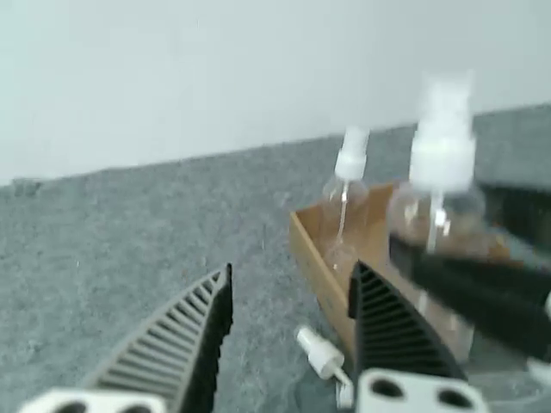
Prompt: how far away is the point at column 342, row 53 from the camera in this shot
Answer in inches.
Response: 19.9 inches.

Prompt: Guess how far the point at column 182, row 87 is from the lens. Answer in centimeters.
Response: 49.5 centimeters.

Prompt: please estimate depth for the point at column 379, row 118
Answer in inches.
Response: 23.1 inches.

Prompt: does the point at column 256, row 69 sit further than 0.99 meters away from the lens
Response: No.

